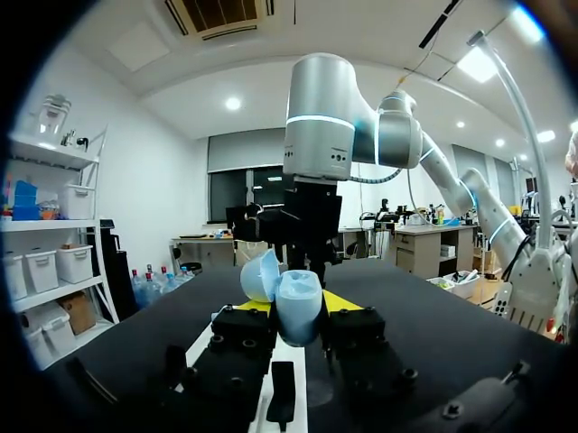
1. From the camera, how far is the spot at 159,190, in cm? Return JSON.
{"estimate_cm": 203}
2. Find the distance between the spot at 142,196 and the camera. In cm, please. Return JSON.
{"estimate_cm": 170}
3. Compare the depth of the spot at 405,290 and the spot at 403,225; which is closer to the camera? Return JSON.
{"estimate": "spot at 405,290"}
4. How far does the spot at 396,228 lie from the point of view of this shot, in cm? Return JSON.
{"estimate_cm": 185}
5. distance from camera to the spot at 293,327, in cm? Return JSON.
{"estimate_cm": 9}
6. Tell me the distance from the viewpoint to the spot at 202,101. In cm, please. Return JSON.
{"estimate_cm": 182}
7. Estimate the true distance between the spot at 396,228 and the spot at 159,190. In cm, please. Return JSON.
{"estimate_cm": 296}
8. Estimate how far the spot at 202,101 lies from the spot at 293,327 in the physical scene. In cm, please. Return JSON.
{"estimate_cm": 260}
